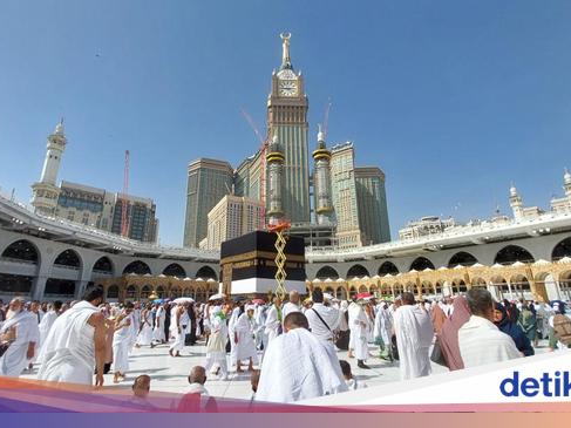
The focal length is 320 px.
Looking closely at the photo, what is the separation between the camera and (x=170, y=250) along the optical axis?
35745 mm

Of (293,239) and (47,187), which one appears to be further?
(47,187)

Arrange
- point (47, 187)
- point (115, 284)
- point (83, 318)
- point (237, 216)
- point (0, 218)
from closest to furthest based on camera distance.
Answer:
point (83, 318) < point (0, 218) < point (115, 284) < point (47, 187) < point (237, 216)

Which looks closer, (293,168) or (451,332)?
(451,332)

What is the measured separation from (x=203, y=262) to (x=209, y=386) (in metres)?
35.2

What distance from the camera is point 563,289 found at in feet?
74.4

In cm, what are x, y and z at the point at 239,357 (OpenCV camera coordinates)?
(-100, 312, 689)

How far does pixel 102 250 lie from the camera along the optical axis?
3315cm

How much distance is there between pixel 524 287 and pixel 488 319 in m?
27.9

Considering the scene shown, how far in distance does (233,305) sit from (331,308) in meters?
4.17

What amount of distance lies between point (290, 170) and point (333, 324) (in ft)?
234

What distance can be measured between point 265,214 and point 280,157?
4359 centimetres

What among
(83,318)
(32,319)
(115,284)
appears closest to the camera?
(83,318)

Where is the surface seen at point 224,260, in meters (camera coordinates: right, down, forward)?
(-4.99, 3.82, 25.73)

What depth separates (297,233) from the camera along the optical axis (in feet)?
232

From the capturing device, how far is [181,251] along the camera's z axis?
36.5m

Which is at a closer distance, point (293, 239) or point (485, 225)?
point (293, 239)

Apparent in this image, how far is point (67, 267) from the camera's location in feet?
97.9

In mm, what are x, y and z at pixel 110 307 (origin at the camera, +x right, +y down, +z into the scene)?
(-5560, 2981, 9950)

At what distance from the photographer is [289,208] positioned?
76.8m

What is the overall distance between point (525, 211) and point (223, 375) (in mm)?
93399

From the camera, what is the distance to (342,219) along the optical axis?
78565 mm

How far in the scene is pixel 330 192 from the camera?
7949 centimetres
